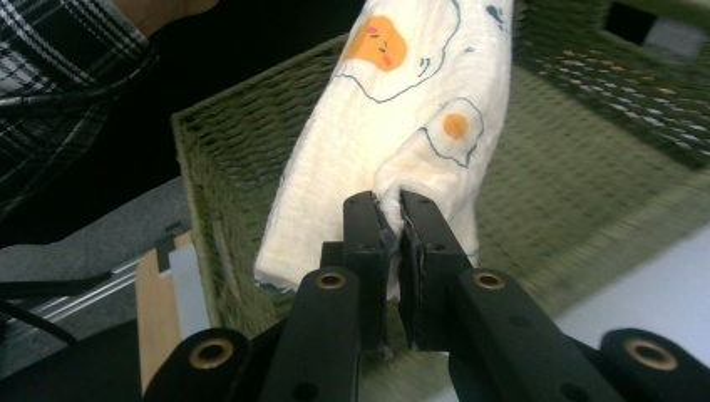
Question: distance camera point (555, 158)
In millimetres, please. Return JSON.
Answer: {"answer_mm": 330}

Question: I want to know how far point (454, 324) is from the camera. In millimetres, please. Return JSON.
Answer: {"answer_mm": 71}

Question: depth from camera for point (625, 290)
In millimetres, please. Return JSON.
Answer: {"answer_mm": 255}

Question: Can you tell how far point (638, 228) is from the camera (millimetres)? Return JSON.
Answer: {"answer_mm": 179}

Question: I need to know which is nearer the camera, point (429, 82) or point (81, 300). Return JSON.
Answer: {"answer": "point (429, 82)"}

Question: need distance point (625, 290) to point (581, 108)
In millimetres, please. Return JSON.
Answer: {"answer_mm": 192}

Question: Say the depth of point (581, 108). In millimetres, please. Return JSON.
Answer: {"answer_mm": 361}

